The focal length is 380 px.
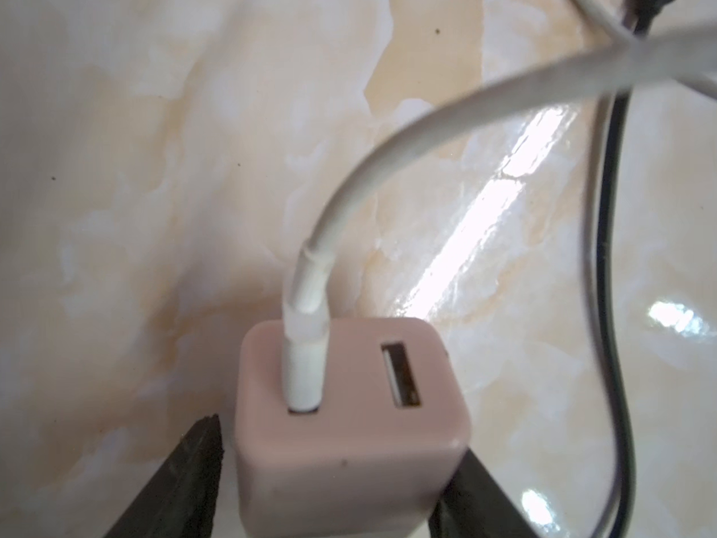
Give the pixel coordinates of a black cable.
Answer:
(611,351)

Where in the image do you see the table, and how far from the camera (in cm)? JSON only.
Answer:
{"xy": [61, 76], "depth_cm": 7.7}

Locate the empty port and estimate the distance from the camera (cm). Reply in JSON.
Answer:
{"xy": [400, 375], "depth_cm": 7.3}

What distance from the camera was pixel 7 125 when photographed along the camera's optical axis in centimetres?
7.6

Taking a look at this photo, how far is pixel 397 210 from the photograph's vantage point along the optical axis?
0.10 m

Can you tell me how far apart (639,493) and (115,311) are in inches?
6.46

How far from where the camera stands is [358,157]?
0.10 meters

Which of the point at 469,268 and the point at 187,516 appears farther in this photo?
the point at 469,268

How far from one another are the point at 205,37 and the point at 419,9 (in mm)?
53

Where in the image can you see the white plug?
[304, 371]

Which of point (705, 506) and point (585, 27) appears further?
point (705, 506)

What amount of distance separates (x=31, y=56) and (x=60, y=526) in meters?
0.11

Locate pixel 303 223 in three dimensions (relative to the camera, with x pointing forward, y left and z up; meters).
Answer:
(0.097, 0.014, 0.011)

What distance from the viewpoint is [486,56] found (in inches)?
3.91

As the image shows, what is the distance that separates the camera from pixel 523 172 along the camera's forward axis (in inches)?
4.25

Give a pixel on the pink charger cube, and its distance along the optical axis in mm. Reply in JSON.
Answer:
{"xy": [351, 467], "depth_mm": 65}

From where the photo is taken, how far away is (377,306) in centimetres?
10.6

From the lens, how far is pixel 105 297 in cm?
8.9

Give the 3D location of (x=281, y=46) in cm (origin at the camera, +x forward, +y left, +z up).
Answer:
(8.7, 1.9, 5.1)

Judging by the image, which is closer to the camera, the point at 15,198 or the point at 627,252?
the point at 15,198

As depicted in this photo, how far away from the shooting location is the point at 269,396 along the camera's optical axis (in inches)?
2.61

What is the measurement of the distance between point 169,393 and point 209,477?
22 millimetres
